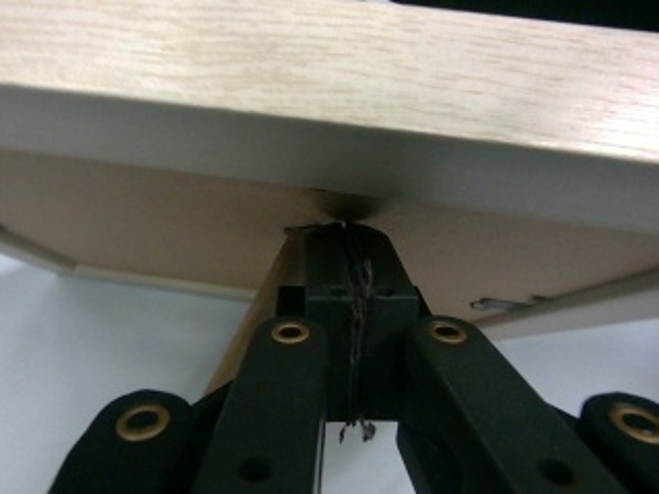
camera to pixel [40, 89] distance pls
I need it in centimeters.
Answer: 5.6 cm
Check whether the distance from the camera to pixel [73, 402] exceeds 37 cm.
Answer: no
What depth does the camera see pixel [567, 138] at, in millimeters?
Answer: 71 mm
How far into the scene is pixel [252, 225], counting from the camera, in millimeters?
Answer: 139 mm
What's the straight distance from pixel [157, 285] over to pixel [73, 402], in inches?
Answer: 2.8 in
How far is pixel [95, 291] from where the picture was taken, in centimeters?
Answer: 24.3 cm
